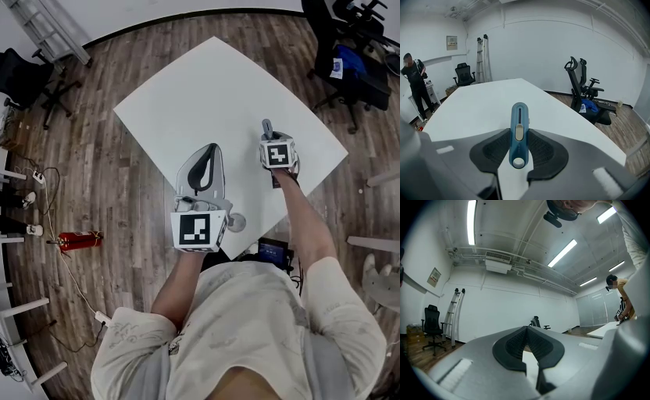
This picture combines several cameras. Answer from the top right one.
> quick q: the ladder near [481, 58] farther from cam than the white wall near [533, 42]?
Yes.
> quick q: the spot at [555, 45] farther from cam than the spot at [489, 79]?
No.
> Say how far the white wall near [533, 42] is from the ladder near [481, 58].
About 27.2 ft apart.
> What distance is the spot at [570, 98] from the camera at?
Its depth is about 28.0 ft.
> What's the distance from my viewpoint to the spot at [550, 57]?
About 25.6 ft.
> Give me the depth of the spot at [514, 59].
Its depth is about 28.8 ft.
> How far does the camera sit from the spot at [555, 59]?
The spot at [555, 59] sits about 25.6 ft away.
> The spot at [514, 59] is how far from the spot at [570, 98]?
Somewhere around 30.6 ft.
